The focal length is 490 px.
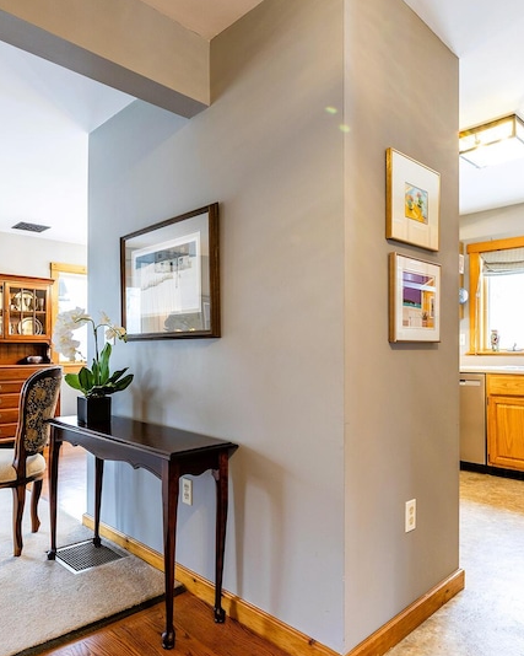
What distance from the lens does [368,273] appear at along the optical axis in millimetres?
1756

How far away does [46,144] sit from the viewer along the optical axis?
3319mm

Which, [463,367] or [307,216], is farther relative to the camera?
[463,367]

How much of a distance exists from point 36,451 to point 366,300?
6.71 feet

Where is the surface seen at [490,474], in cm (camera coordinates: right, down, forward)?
(199, 129, 427)

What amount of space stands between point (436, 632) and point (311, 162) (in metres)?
1.85

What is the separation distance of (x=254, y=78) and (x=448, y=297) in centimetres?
125

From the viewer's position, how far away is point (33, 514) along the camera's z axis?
9.31 feet

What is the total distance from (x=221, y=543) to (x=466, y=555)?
58.7 inches

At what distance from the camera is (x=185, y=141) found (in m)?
2.33

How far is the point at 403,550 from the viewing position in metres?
1.89

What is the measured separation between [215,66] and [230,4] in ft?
0.82

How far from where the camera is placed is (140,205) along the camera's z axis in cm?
261

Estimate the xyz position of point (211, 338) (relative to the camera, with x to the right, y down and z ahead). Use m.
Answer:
(-0.22, 0.05, 2.14)

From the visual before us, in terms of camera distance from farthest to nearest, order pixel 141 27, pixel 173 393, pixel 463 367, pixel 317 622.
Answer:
pixel 463 367 > pixel 173 393 > pixel 141 27 > pixel 317 622

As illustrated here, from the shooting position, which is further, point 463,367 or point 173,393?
point 463,367

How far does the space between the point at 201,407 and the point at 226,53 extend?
1.54 meters

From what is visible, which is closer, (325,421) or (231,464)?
(325,421)

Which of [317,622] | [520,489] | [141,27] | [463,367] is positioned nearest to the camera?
[317,622]

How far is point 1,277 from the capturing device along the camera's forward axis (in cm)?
540

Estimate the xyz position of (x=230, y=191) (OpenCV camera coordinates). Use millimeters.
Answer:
(-136, -576, 2084)

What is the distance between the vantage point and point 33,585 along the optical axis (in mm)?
2192

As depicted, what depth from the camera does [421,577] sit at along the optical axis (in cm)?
199
